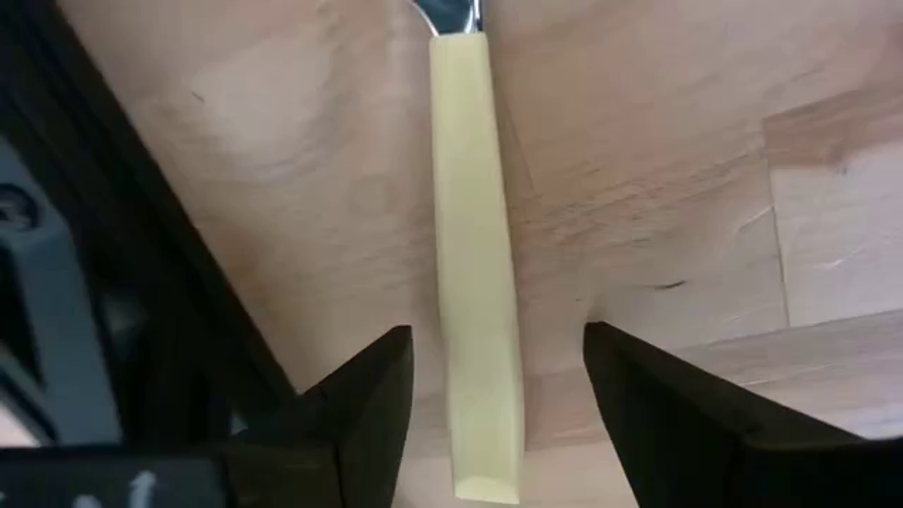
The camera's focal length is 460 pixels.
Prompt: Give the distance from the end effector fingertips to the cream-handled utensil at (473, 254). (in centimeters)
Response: 2.4

